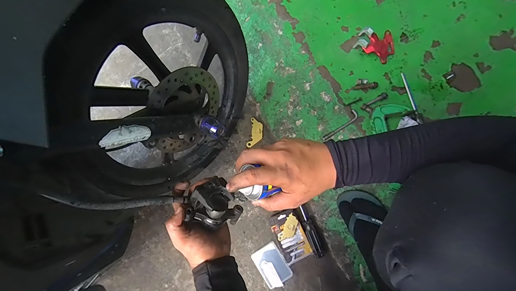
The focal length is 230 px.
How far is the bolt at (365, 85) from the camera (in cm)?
65.9
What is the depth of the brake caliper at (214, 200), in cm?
36.8
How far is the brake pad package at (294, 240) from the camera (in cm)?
64.7
